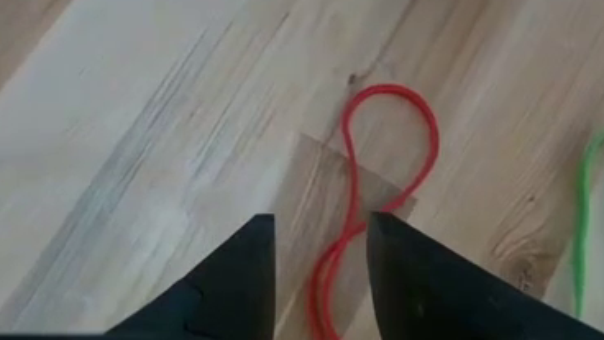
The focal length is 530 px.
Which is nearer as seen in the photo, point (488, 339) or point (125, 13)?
point (488, 339)

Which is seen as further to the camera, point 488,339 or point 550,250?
point 550,250

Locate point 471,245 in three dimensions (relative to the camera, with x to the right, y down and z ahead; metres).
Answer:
(0.050, 0.022, 0.159)

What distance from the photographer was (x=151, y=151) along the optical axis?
16.3 centimetres

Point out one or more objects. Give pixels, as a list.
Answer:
- red band (381, 156)

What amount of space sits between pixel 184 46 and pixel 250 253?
10.5 cm

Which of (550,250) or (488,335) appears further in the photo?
(550,250)

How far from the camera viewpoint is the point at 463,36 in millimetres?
173

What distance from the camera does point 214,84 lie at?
0.551 ft

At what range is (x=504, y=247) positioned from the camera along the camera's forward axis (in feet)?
0.523

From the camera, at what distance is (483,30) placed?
0.174 meters

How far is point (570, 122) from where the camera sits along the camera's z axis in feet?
0.551

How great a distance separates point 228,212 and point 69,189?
5.0 centimetres

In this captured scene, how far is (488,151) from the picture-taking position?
0.543ft

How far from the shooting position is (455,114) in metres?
0.168

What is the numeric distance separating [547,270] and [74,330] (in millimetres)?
137

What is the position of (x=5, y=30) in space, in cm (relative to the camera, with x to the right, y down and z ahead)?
(-9.9, -4.6, 17.0)

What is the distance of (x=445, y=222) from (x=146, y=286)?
9.0 cm
